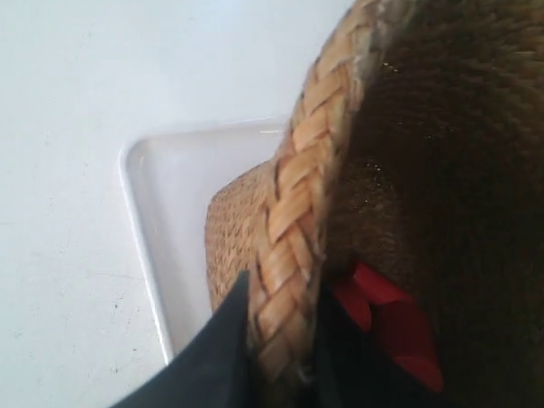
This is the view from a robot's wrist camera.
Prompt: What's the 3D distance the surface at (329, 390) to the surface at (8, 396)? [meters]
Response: 0.277 meters

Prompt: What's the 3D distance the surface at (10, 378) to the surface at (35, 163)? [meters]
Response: 0.141 meters

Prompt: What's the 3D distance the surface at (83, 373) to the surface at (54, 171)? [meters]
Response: 0.139 meters

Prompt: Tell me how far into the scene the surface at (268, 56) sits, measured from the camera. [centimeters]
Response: 43.5 centimeters

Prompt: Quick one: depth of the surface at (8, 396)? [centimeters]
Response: 27.3 centimeters

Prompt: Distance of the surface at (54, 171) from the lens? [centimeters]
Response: 32.1 centimeters

